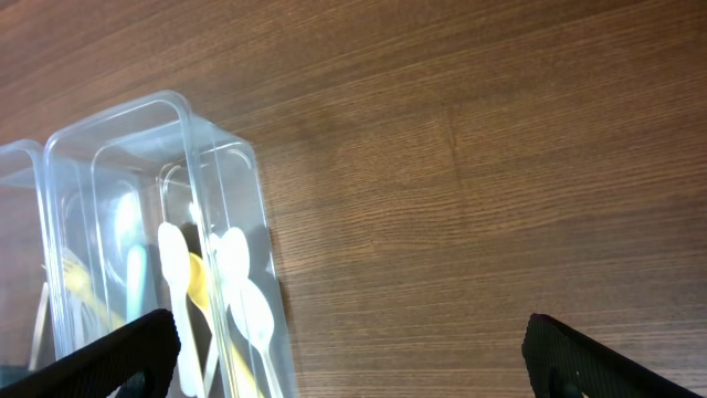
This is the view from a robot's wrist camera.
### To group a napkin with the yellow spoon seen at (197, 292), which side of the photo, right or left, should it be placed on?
Left

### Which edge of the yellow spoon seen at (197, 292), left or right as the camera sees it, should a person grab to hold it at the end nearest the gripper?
Right

